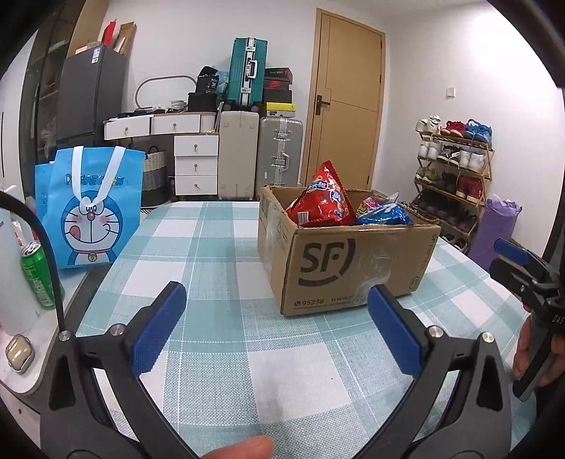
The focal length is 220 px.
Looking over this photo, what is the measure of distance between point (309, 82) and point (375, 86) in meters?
1.172

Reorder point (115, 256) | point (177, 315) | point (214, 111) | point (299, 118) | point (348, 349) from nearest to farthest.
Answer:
point (177, 315) → point (348, 349) → point (115, 256) → point (214, 111) → point (299, 118)

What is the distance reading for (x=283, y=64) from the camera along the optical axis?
7.982 feet

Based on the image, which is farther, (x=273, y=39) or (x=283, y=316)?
(x=273, y=39)

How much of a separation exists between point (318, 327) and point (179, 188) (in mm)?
2109

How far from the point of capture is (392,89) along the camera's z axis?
2724 mm

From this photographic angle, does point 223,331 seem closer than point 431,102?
Yes

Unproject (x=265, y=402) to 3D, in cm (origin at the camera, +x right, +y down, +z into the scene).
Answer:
(-1.1, 17.7, 15.6)

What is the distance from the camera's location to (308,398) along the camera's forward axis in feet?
0.533

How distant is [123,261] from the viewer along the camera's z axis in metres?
0.327

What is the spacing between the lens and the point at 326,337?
242mm

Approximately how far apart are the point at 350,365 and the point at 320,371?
0.037m

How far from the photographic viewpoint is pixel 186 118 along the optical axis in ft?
5.780

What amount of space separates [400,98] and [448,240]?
90.99 inches

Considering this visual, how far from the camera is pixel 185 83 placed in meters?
2.088

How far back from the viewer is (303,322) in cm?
26.4

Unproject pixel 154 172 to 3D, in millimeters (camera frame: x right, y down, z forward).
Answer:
(-1249, -497, 1936)

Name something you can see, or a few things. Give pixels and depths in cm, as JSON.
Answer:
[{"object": "checked table", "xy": [219, 247], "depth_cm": 42.0}, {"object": "shoe rack", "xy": [456, 170], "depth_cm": 154.5}, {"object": "red snack bag", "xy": [323, 205], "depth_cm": 26.9}, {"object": "blue Doraemon tote bag", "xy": [92, 208], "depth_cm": 38.8}, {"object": "cardboard SF box", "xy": [353, 261], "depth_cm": 24.7}, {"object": "blue snack bag", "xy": [385, 217], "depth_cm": 27.4}]
